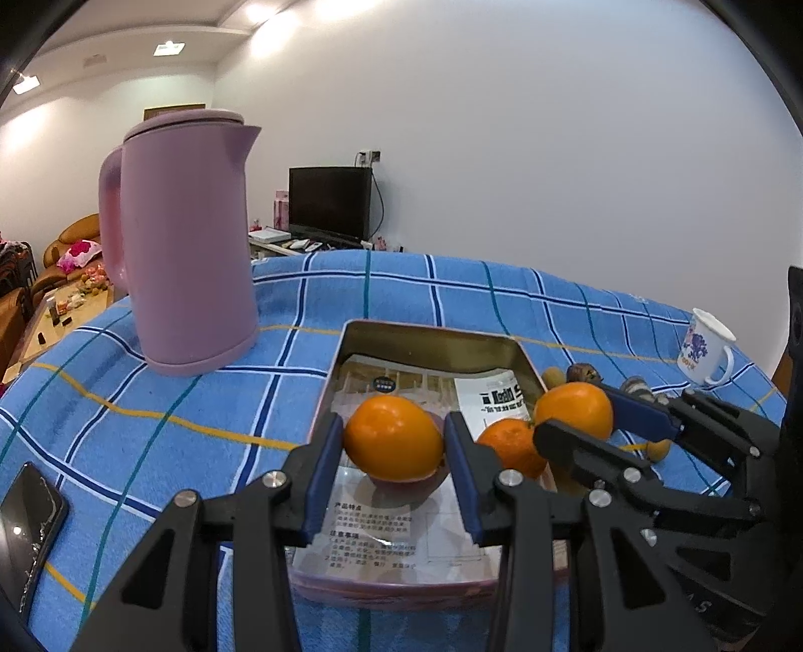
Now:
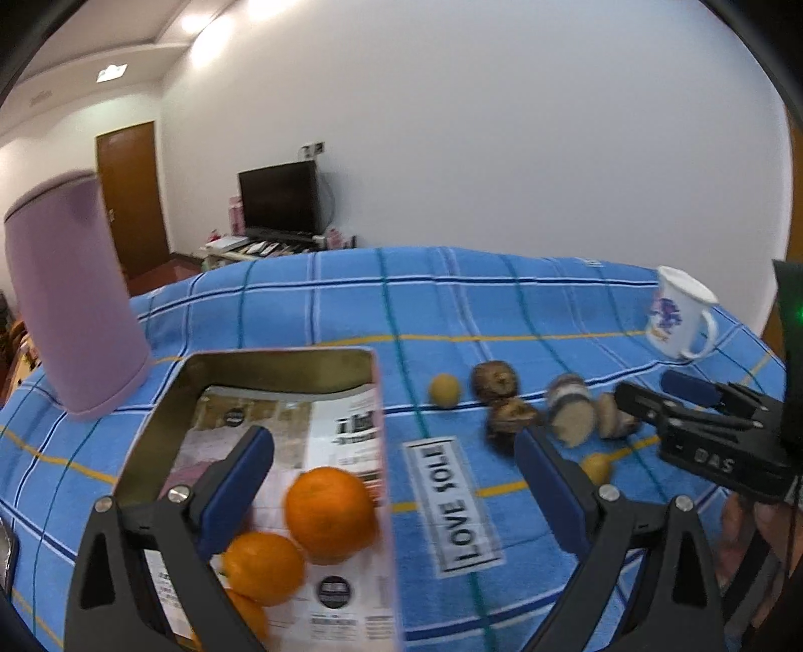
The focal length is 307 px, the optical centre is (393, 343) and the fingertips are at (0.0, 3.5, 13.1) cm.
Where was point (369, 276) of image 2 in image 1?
[479, 283]
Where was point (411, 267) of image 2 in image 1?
[511, 281]
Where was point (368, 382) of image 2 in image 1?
[500, 367]
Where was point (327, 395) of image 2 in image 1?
[465, 374]
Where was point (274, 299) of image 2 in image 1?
[398, 288]
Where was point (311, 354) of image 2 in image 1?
[465, 336]
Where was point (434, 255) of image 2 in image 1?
[528, 274]
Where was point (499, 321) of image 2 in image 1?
[576, 336]
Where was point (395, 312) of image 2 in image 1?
[502, 316]
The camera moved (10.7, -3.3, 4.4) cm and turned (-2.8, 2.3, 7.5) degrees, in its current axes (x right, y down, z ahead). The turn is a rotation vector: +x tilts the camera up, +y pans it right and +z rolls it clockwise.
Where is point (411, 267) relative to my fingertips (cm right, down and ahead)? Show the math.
Same point in image 1: (511, 281)
Lens distortion: too large to triangulate
Depth by eye: about 33.8 cm
Right of the camera: about 2.1 cm
Down from the camera: about -8.6 cm
Offset = (right, down, depth) - fingertips = (2.1, -8.6, 33.8) - (0.0, 3.5, 13.1) = (2.1, -12.1, 20.7) cm
Is that point where the fingertips would close? no
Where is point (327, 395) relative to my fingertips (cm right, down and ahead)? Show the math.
Same point in image 1: (465, 374)
Lens distortion: small
With the camera's turn undone = (465, 374) rotated by (2.8, -2.3, -7.5) degrees = (454, 350)
Disparity in x = 454 - 327 = 127 px
Pixels from centre = 454 - 393 = 61 px
Depth = (focal length * move right - pixels from centre * move ahead) / disparity = (307 * 10.7 - 61 * 4.4) / 127 = (3284.9 - 268.4) / 127 = 3016.5 / 127 = 23.8 cm
Right of the camera = (x - centre x) * depth / focal length = (327 - 393) * 23.8 / 307 = -5.1 cm
Down from the camera = (y - centre y) * depth / focal length = (395 - 343) * 23.8 / 307 = 4.0 cm
Offset = (right, down, depth) - fingertips = (-5.1, 4.0, 23.8) - (0.0, 3.5, 13.1) = (-5.1, 0.5, 10.7) cm
Is that point where the fingertips would close? no
